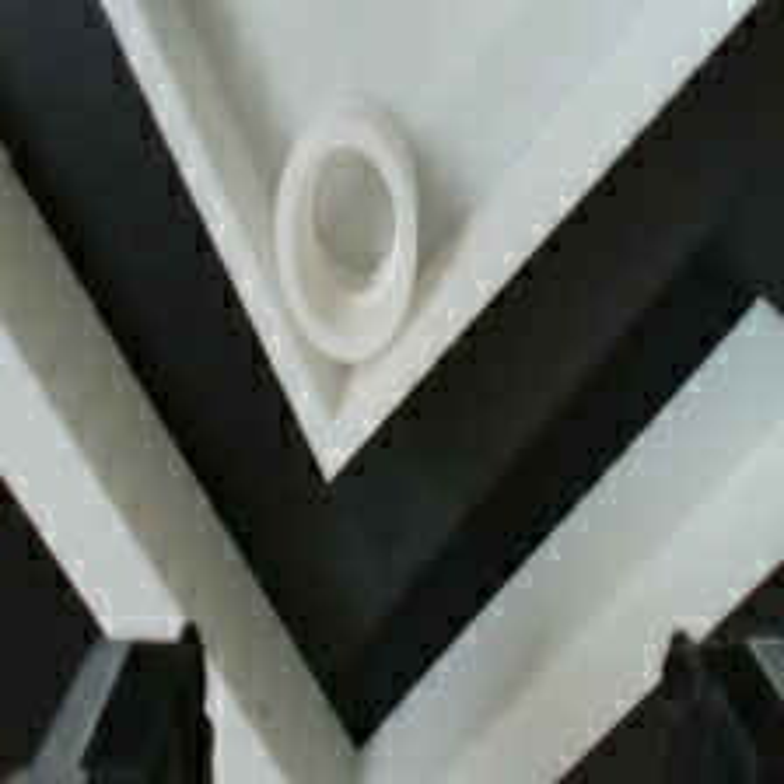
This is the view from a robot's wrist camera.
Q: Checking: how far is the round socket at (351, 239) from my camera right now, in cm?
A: I'd estimate 15.5 cm.
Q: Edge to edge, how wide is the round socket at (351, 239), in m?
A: I'd say 0.036 m.
